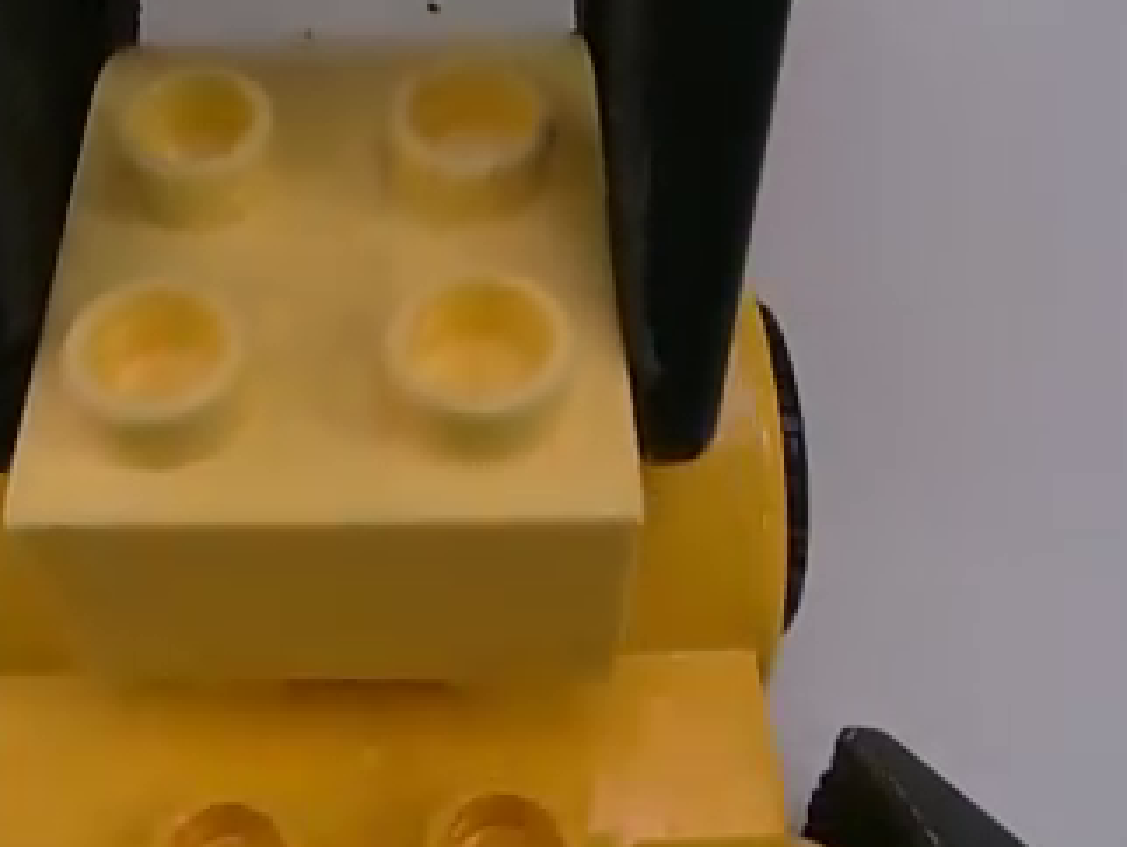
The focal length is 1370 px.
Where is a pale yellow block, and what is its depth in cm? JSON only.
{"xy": [327, 579], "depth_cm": 7.7}
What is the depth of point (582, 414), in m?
0.08
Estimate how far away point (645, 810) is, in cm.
8.6
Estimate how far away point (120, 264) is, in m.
0.08
